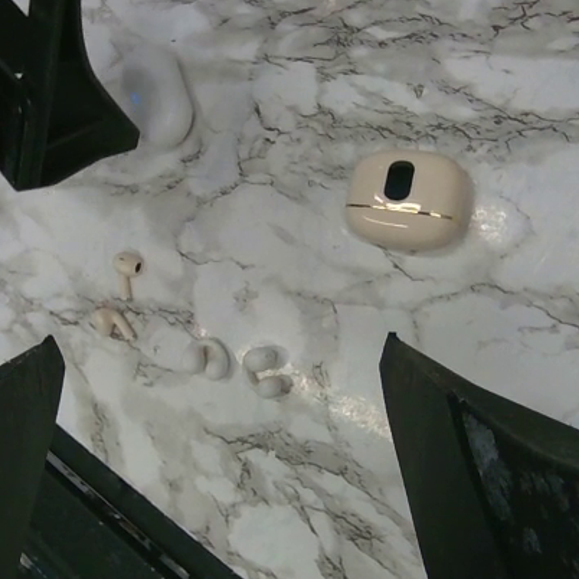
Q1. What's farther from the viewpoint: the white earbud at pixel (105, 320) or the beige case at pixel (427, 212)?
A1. The white earbud

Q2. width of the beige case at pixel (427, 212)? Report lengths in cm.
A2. 5.4cm

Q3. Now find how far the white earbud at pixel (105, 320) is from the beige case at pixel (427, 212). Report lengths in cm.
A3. 21.0cm

